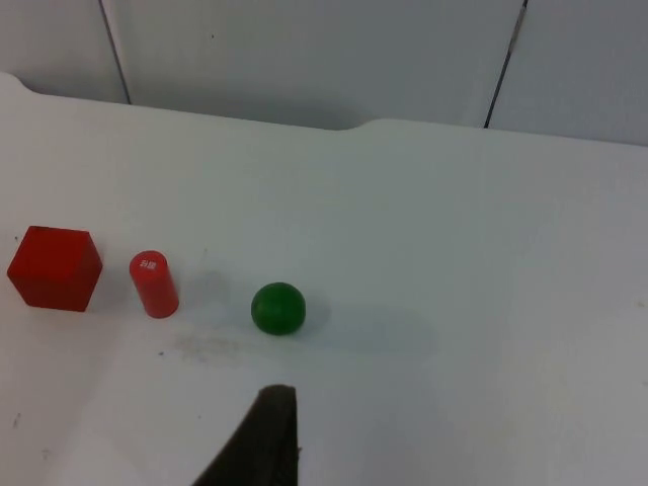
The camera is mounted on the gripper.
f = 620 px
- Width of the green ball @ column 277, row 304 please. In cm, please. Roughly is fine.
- about 4cm
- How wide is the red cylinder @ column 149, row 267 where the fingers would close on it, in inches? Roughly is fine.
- about 1in
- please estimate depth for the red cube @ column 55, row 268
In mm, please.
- about 488mm
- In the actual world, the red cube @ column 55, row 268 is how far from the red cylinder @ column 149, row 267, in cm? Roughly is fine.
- about 8cm
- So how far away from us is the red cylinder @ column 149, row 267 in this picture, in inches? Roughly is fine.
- about 19in
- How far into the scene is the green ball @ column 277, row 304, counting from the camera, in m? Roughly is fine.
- about 0.49m
